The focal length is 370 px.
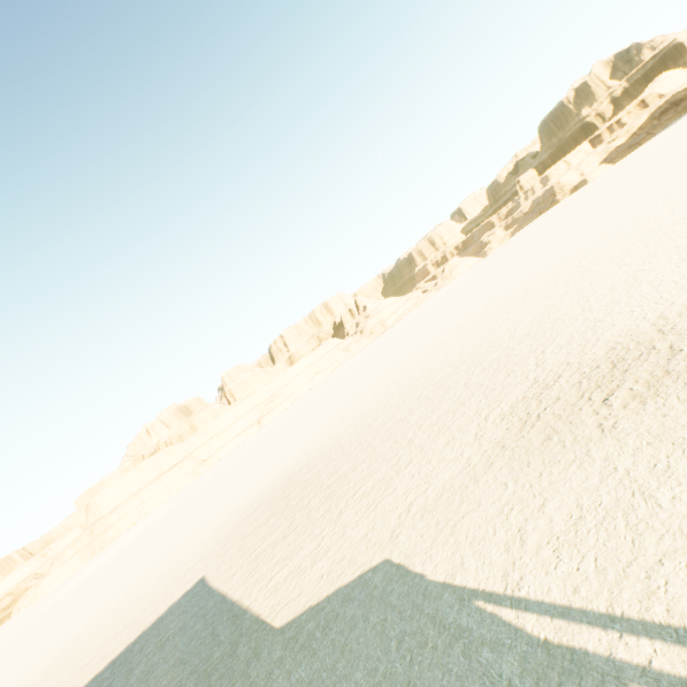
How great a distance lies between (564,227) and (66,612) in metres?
63.8

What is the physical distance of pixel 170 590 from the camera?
1754cm

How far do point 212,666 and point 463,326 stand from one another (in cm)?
2486

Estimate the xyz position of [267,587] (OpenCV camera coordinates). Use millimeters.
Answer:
(-2261, 7279, 11033)

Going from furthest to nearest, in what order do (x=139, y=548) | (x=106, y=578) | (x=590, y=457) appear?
(x=139, y=548) > (x=106, y=578) > (x=590, y=457)

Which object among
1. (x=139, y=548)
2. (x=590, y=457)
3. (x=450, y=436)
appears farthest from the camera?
(x=139, y=548)

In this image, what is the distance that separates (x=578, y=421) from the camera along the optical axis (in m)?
8.07

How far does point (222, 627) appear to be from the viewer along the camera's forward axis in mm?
10659

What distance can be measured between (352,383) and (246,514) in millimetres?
24629

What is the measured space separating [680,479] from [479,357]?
1272 centimetres

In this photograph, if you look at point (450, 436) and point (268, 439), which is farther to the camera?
point (268, 439)

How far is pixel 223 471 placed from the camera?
181 feet

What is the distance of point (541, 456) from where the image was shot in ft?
25.8

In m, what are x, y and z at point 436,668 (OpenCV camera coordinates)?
(1.32, 4.58, 5.22)

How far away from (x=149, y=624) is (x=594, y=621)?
17599mm

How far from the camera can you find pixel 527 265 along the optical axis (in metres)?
34.6

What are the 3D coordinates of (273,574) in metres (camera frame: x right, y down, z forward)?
(-2.19, 7.23, 11.55)

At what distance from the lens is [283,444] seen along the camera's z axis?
36835 mm

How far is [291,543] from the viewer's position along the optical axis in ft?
41.9

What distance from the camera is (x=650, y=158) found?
46046 millimetres

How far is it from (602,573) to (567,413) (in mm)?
4410

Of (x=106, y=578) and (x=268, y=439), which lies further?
(x=268, y=439)

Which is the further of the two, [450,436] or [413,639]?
[450,436]
